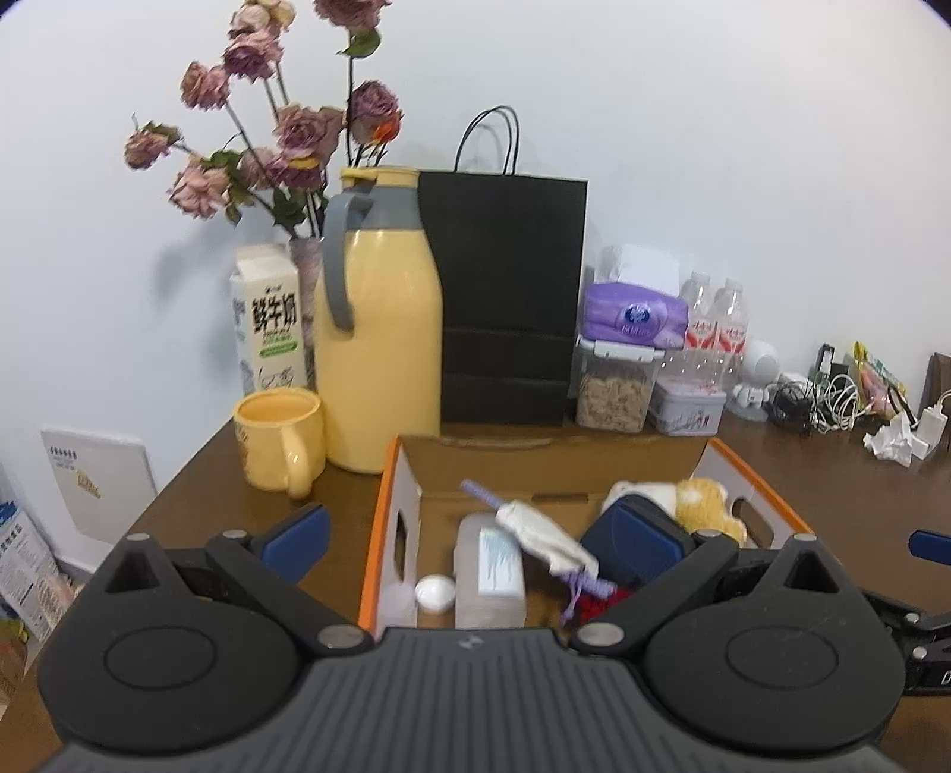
Suppose the yellow-and-white plush toy and the yellow mug swapped spots. In the image, which side of the yellow mug would the yellow-and-white plush toy then be on: right or left?
left
If this photo were printed on thin paper and held up to a light, would the yellow-and-white plush toy look to the right or left of the yellow mug when seen from the front?
right
Reading the picture upward from its lower edge, which comes last, the yellow mug or the yellow thermos?
the yellow thermos
